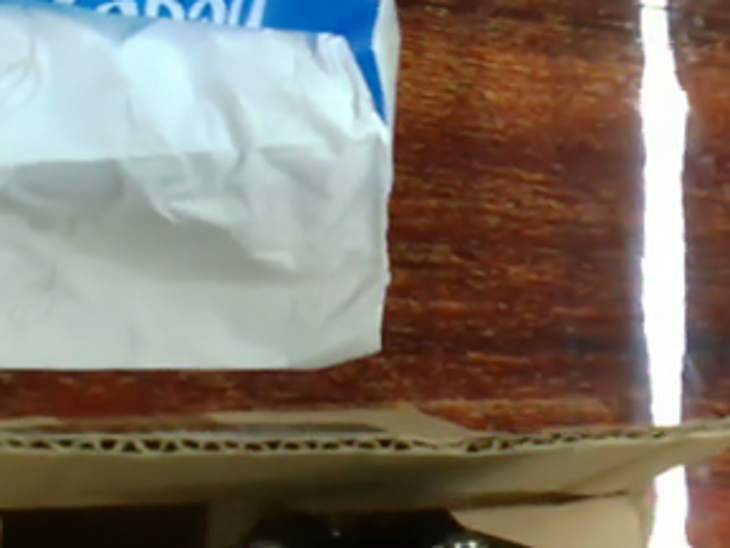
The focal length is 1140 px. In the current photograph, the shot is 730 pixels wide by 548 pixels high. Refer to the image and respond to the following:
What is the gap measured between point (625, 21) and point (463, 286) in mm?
125

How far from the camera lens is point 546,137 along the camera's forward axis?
0.426 m

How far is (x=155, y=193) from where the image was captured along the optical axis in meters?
0.329

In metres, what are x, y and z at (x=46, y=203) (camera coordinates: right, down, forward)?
(-0.091, -0.020, 0.328)

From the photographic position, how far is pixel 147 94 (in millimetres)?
322

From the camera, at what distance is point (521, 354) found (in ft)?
1.378

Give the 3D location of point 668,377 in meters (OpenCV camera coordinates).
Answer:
(0.117, 0.040, 0.443)

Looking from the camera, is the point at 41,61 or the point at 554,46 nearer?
the point at 41,61

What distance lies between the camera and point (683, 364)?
17.54 inches

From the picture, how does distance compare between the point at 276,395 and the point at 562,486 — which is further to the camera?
the point at 276,395

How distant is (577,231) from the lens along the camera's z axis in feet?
1.411

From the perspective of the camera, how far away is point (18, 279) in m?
0.355

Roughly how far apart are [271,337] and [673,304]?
164 millimetres

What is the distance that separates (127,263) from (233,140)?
6.1 cm

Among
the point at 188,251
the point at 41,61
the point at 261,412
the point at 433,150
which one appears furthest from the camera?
the point at 433,150

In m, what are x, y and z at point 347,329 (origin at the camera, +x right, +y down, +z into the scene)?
(-0.006, 0.018, 0.380)

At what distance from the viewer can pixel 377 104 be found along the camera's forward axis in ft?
1.157

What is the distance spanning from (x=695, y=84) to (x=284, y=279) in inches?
7.61

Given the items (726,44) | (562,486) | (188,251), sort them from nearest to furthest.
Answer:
(562,486) → (188,251) → (726,44)

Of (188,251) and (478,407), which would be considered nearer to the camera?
(188,251)

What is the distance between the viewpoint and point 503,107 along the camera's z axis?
0.420 meters

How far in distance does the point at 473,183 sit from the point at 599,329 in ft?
0.247

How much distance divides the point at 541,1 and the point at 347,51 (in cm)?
11.3
